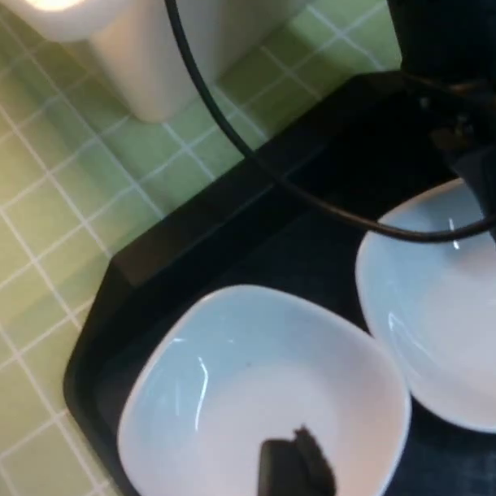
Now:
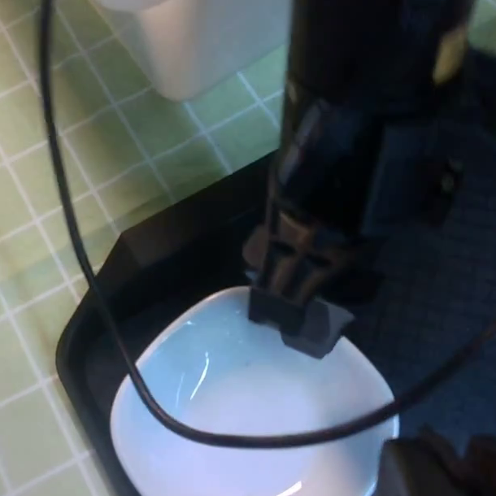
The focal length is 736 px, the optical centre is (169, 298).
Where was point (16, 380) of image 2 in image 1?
[29, 418]
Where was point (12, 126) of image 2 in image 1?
[2, 175]
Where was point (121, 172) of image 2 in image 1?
[110, 200]
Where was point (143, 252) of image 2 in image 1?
[134, 274]
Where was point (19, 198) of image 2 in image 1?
[15, 242]
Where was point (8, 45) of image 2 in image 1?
out of view
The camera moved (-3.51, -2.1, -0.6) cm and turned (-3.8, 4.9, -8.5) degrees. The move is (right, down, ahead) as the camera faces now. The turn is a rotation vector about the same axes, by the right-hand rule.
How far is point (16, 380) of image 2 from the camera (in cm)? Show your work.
In image 1: (29, 418)
Lens distortion: small
Without the rotation = (29, 418) rotated by (3.8, -4.9, 8.5) degrees = (-49, 344)
Shift in x = -49 - 16 = -65 px
Pixels from centre = -49 - 169 = -218 px
Depth = (focal length * move right - pixels from centre * move ahead) / shift = (736 * (-3.51) - (-218) * (-0.6)) / (-65) = (-2583.36 - 130.8) / (-65) = -2714.16 / (-65) = 41.8 cm
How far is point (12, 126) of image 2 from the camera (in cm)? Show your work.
In image 1: (2, 175)
Lens distortion: small
Without the rotation = (2, 175) rotated by (3.8, -4.9, 8.5) degrees = (-44, 92)
Shift in x = -44 - 12 = -56 px
Pixels from centre = -44 - 169 = -213 px
Depth = (focal length * move right - pixels from centre * move ahead) / shift = (736 * (-3.51) - (-213) * (-0.6)) / (-56) = (-2583.36 - 127.8) / (-56) = -2711.16 / (-56) = 48.4 cm
